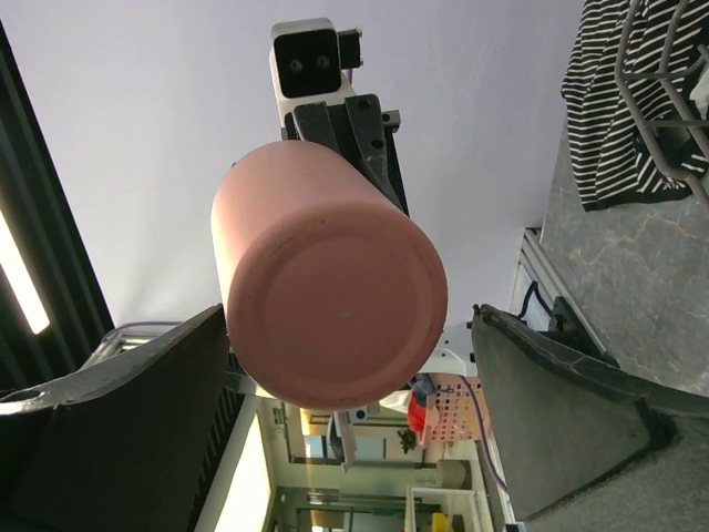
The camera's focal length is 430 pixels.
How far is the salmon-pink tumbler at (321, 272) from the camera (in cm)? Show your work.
True size ≈ 5.8 cm
Edge pixels: (239, 361), (388, 201)
Apparent size = sqrt((388 - 239)^2 + (361 - 201)^2) = 219 px
Distance = focal length * true size / apparent size = 430 * 5.8 / 219 = 11.4 cm
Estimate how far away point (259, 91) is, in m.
0.734
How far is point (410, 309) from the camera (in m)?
0.117
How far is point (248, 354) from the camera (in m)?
0.116
